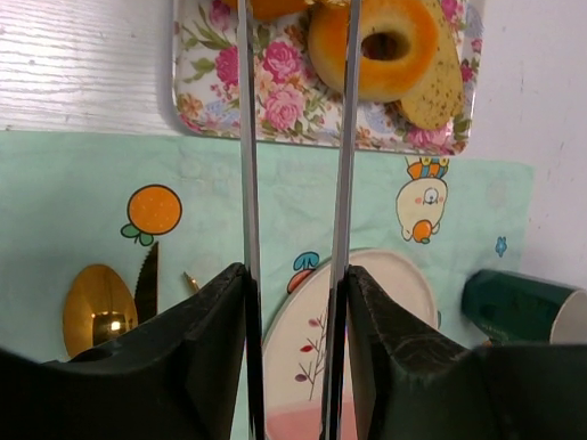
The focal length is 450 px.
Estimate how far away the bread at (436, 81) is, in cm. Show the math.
Real span: about 9.0 cm
Edge pixels: (425, 128), (450, 27)
Span in pixels = sqrt((450 - 425)^2 + (128 - 27)^2) = 104 px
Distance from the camera = focal length * real span / span in pixels = 450 * 9.0 / 104 = 38.9 cm
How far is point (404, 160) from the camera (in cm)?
41.9
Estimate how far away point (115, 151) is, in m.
0.28
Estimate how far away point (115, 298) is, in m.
0.29
